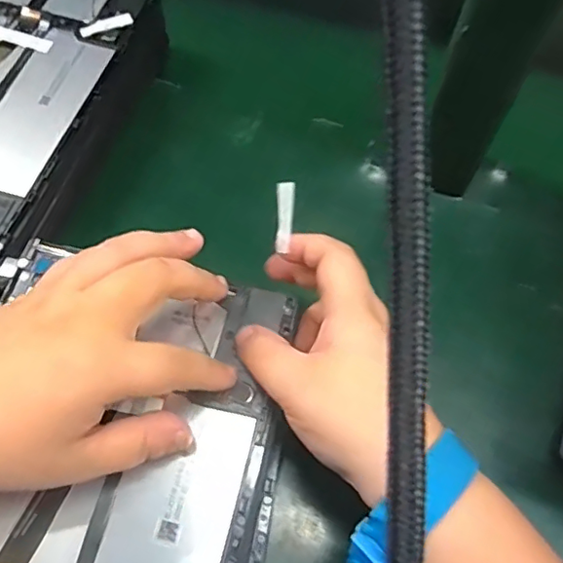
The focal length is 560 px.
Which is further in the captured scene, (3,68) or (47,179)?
(3,68)

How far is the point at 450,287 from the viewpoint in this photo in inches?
14.13

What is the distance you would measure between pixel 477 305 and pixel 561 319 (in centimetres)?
5.0

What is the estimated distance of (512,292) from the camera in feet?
1.18

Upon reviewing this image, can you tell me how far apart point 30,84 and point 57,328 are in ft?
0.74

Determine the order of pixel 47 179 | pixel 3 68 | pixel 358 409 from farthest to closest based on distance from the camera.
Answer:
pixel 3 68 → pixel 47 179 → pixel 358 409

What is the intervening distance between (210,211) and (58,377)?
209 millimetres

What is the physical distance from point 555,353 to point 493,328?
37mm

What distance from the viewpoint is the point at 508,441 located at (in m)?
0.33

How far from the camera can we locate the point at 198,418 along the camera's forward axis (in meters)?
0.32

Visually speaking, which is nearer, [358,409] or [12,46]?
[358,409]

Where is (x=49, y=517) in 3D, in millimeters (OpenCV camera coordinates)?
(-101, 103, 241)

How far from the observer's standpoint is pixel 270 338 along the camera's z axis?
256 millimetres

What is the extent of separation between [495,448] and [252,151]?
0.832 feet

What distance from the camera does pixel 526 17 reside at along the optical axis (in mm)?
258

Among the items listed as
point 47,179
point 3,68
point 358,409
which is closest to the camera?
point 358,409

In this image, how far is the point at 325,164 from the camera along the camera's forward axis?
1.353 ft

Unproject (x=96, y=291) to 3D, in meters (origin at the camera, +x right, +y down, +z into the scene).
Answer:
(-0.075, 0.004, 0.227)

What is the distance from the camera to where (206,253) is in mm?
394

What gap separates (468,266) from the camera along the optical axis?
14.43 inches

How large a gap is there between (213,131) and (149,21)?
0.295 ft

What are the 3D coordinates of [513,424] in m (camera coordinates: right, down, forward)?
(0.133, 0.082, 0.326)

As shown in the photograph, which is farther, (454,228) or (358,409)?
(454,228)
